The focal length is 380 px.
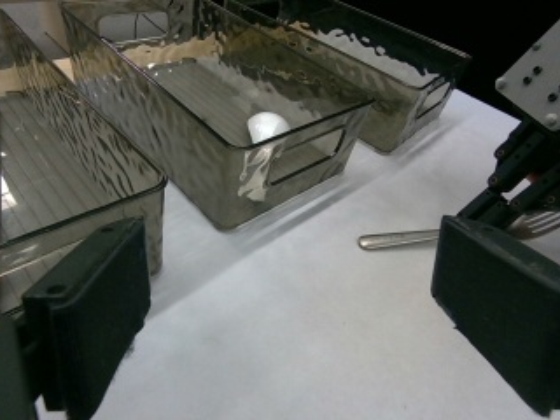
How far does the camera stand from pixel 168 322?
22.0 centimetres

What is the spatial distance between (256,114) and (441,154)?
208 mm

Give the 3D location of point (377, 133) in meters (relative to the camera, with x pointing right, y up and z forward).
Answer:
(0.099, 0.078, 0.394)

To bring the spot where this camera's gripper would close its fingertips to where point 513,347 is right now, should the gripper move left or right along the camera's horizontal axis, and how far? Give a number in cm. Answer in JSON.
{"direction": "right", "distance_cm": 4.0}

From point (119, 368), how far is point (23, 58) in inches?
10.43

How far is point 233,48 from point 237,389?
346mm

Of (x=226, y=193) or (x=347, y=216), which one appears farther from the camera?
(x=347, y=216)

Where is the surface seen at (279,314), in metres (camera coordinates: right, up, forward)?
(-0.001, -0.066, 0.241)

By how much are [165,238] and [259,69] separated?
0.726 ft

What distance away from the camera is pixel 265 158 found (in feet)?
0.819

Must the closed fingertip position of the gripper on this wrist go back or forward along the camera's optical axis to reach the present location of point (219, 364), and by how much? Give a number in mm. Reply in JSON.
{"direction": "forward", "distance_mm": 95}

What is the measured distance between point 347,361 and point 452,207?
0.201 meters

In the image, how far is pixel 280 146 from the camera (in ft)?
0.829

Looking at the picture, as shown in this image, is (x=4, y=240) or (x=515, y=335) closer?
(x=515, y=335)

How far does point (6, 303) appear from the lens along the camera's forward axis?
203mm

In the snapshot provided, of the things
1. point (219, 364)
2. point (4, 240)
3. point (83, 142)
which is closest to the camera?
point (219, 364)

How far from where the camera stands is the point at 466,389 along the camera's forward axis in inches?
9.06

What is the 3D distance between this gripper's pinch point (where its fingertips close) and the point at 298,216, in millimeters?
195

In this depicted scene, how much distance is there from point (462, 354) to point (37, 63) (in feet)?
1.199

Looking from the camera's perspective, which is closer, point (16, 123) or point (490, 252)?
point (490, 252)

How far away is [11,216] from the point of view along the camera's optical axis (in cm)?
24.6

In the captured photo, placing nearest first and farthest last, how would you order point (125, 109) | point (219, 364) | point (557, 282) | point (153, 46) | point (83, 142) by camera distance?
point (557, 282)
point (219, 364)
point (83, 142)
point (125, 109)
point (153, 46)

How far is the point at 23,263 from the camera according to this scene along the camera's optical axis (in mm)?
159

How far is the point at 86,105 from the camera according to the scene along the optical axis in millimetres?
236

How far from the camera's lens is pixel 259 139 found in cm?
34.7

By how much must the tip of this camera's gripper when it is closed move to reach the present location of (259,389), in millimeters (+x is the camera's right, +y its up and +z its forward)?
(-15, -90, 91)

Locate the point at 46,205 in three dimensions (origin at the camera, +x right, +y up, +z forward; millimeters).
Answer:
(-164, 3, 258)
